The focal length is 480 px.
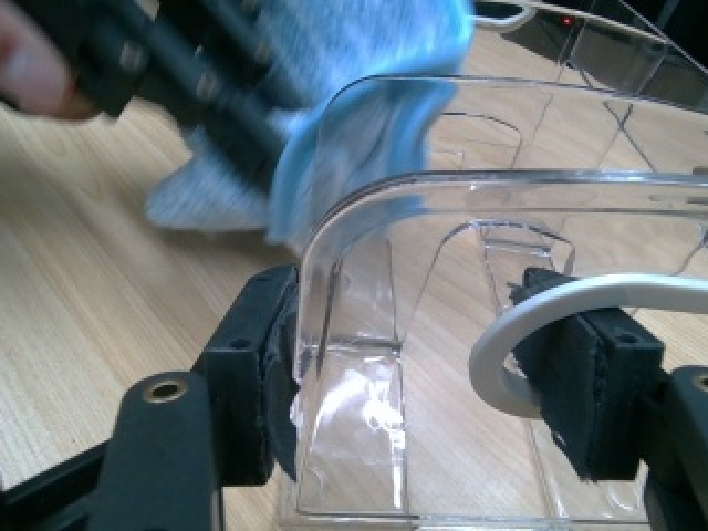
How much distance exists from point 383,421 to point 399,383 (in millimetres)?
18

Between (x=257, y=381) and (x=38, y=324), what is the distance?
177 millimetres

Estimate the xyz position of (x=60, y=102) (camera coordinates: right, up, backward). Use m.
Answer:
(-0.092, 0.051, -0.153)

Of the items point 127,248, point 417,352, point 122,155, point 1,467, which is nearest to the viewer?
point 1,467

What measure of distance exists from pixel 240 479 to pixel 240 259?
0.179 m

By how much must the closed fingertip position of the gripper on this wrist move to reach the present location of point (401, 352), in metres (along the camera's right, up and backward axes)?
(0.009, -0.032, -0.102)

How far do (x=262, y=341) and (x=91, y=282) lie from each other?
0.182m

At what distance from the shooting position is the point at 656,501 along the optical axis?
0.064 m

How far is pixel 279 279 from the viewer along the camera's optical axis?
9.4 cm

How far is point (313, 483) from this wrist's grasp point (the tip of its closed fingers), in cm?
9.7

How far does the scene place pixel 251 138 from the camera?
16.1 centimetres

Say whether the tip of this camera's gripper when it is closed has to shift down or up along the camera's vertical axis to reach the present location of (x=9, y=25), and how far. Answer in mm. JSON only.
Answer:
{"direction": "up", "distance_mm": 76}

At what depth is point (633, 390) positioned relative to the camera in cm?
6.9

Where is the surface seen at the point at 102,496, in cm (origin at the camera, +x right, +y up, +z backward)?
(-2.6, -2.4, -5.0)

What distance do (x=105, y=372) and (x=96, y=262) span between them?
0.206ft

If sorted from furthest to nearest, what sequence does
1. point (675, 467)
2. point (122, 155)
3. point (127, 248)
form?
point (122, 155)
point (127, 248)
point (675, 467)

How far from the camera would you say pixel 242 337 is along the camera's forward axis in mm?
74

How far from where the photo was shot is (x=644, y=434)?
6.8cm

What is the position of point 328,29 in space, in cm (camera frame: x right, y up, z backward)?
(-1.0, 9.2, -18.6)

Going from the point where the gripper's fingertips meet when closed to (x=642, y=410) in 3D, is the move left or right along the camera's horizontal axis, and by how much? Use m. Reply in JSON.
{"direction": "right", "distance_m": 0.029}

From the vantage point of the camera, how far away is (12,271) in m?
0.220

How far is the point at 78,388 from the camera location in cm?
18.6

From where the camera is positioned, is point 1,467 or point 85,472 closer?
point 85,472

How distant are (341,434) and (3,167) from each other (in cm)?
23.6

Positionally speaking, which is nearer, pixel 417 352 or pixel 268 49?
pixel 268 49

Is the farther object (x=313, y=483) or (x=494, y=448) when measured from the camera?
(x=494, y=448)

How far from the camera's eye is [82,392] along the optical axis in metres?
0.185
